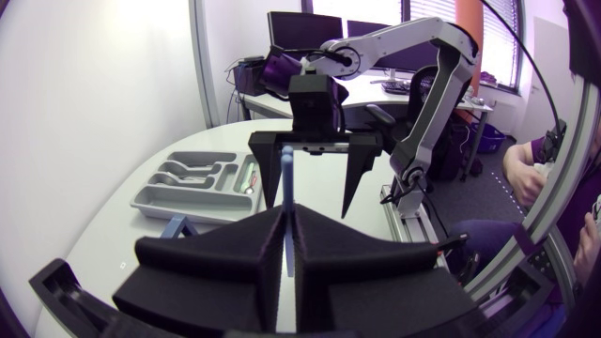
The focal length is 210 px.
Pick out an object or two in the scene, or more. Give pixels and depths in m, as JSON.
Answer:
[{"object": "organizer", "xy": [151, 199], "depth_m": 0.526}]

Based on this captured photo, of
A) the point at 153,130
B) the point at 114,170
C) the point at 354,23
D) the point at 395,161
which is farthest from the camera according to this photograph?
the point at 354,23

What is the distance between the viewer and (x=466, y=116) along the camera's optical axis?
137.0 centimetres

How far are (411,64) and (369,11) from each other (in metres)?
0.895

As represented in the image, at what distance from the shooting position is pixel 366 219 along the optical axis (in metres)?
0.459

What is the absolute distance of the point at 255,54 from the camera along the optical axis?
1955 mm

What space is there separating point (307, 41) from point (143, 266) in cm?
143.6

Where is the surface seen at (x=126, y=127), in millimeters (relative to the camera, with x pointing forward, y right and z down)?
(660, -661, -104)

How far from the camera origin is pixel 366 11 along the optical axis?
6.058 ft

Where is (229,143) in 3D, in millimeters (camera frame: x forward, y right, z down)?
(824, -248, -40)

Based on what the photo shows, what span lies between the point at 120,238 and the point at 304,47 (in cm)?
136.2

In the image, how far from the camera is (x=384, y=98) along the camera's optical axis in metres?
1.252

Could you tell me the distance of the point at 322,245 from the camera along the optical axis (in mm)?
50

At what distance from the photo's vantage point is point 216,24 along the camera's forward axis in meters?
1.328

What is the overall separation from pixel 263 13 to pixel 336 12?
2.573 ft

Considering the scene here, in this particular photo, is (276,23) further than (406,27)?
Yes

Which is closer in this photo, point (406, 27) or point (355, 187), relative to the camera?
point (355, 187)

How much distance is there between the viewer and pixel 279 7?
1.751 meters
